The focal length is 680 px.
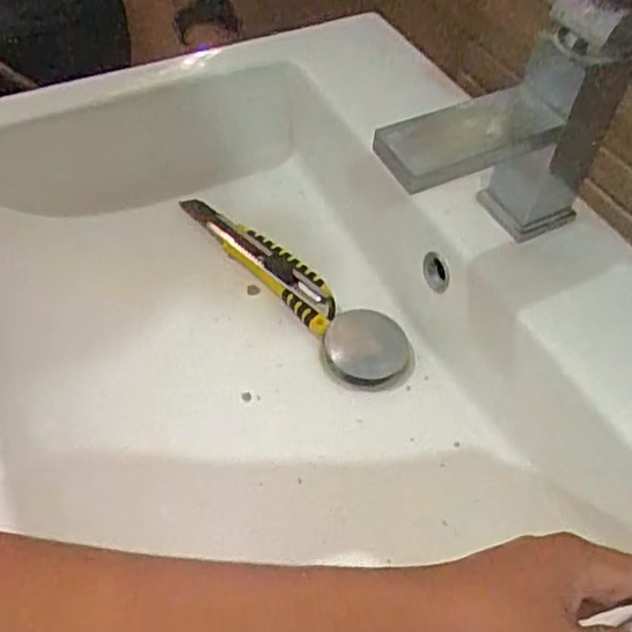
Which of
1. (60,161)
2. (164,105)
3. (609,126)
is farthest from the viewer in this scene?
(60,161)

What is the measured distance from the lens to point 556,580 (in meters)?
0.288

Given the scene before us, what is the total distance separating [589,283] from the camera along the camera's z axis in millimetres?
462

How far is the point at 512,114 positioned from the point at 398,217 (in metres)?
0.147

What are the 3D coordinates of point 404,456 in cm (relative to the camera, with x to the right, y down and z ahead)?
(6.4, 10.1, 49.4)

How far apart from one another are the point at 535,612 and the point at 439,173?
0.748 ft

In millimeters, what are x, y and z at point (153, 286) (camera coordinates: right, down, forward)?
(-135, -25, 566)

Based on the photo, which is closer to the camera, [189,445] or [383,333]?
[189,445]

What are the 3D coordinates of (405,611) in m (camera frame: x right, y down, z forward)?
(0.036, 0.120, 0.277)

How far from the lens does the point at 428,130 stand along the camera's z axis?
0.399 meters

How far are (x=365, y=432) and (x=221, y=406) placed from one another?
10.7cm

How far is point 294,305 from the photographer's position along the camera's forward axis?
560 mm

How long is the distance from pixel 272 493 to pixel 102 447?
117mm

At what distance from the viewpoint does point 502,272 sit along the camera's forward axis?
0.468 m

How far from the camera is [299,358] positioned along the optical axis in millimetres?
543

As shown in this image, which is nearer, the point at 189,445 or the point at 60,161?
the point at 189,445

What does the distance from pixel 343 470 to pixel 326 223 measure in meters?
0.222

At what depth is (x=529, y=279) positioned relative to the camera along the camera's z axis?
1.522 ft

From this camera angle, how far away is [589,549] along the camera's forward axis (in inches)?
12.08

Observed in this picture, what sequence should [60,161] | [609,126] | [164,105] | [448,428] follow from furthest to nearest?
[60,161], [164,105], [448,428], [609,126]

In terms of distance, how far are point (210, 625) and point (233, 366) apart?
0.926 ft

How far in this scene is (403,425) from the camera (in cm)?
51.0
